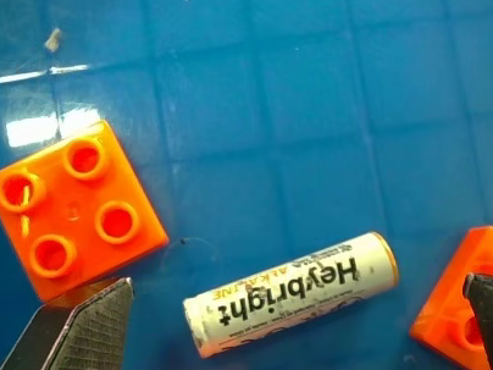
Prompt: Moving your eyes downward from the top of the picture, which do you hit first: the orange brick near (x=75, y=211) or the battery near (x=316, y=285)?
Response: The orange brick.

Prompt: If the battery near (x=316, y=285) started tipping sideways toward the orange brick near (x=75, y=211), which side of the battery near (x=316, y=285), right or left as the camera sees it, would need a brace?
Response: Left.

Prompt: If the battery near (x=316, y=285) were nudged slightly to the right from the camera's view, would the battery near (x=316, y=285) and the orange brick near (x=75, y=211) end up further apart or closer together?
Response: Further apart.

